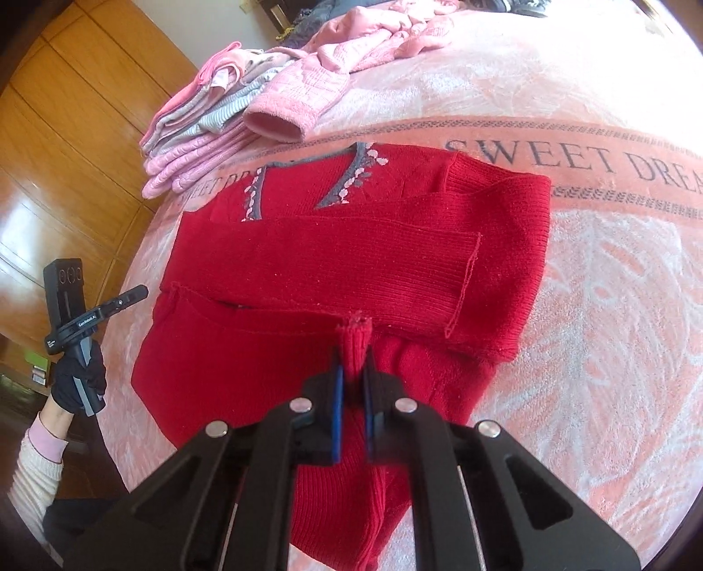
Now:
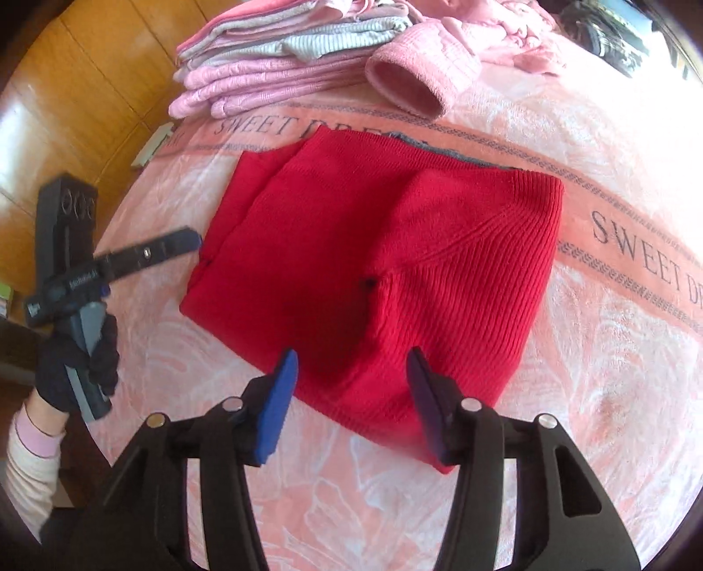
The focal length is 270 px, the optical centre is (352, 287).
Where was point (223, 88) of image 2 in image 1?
[173, 169]
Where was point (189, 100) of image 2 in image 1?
[153, 183]
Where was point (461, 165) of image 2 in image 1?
[310, 166]
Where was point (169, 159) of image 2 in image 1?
[154, 232]
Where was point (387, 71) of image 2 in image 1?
[257, 119]
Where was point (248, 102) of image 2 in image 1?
[193, 174]
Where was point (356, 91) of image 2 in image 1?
[261, 140]
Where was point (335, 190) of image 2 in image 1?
[231, 221]
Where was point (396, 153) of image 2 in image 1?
[269, 179]
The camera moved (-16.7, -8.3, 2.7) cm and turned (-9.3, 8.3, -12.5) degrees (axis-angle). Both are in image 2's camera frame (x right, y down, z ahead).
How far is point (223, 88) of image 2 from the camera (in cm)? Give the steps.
Match in image 1: (173, 169)
Lens distortion: too large to triangulate
Depth ≈ 32.1 cm
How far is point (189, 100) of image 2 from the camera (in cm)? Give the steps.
Match in image 1: (153, 183)
Lens distortion: too large to triangulate
Depth ≈ 32.4 cm
